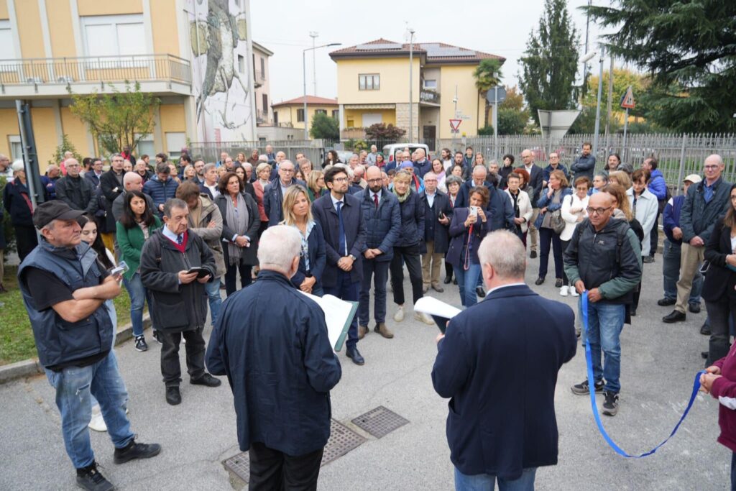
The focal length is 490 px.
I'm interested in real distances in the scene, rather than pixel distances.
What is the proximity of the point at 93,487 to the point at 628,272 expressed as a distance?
4606 millimetres

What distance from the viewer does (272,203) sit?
780 centimetres

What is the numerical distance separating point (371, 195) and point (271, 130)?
40.1 metres

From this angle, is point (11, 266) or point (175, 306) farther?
point (11, 266)

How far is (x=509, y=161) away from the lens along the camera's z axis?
11.3 m

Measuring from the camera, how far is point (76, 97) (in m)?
20.0

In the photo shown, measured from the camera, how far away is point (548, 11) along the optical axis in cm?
4481

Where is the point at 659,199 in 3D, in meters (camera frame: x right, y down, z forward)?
(5.75, -0.91, 9.65)

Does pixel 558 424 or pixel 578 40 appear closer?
pixel 558 424

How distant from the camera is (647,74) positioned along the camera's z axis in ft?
68.4

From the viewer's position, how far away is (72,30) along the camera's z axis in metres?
21.6

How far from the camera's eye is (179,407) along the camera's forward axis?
15.8 ft

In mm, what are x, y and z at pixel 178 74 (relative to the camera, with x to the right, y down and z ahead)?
(-8635, -7800, 22312)

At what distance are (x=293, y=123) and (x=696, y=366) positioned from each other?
63.4 m

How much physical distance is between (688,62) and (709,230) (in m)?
16.8

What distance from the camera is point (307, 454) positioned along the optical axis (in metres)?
2.76

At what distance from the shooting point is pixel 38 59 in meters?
21.6

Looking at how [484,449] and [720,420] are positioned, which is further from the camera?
[720,420]

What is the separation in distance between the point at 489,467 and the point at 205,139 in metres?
24.9

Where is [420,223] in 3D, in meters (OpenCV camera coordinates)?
(0.77, -0.33, 7.24)

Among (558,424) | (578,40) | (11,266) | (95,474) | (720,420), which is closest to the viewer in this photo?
(720,420)

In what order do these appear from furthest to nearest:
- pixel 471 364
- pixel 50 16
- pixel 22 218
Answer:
pixel 50 16
pixel 22 218
pixel 471 364

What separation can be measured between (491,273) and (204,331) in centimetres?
537
